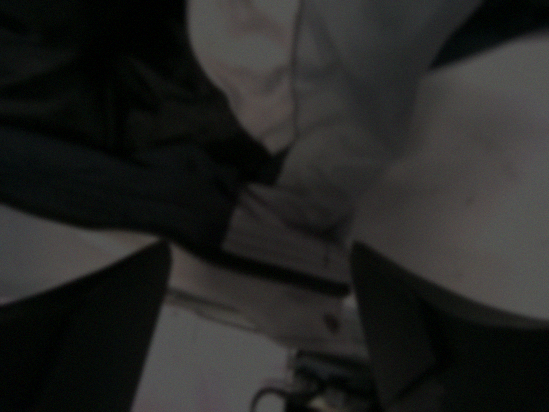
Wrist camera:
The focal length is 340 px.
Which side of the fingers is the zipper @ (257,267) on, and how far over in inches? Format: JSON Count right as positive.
{"right_in": -0.1}
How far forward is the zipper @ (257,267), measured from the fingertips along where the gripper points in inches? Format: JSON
{"estimate_in": 0.3}
